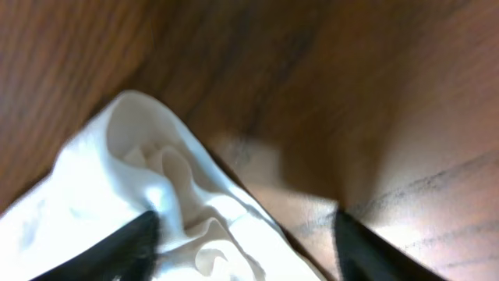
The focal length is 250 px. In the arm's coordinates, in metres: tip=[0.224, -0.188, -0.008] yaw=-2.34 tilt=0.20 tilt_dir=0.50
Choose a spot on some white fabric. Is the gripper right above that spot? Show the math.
White fabric: at (136, 167)
Where the gripper would land: (247, 228)
Error right in the image: about -0.037 m
Error up in the image: about 0.027 m
Image right, in the arm's axes = (cos(yaw), sin(yaw)) = (cos(-2.34), sin(-2.34)) = (-0.696, -0.718)
Image up, in the arm's axes = (-sin(yaw), cos(yaw)) = (0.718, -0.696)
Move = error right * image right + error up * image up = -0.037 * (-0.696, -0.718) + 0.027 * (0.718, -0.696) = (0.045, 0.008) m
New position = tip + move = (0.224, -0.188) + (0.045, 0.008) = (0.269, -0.180) m
Distance to move = sqrt(0.045^2 + 0.008^2) = 0.046 m
Lined up (within 0.02 m)? 0.046 >= 0.02, so no
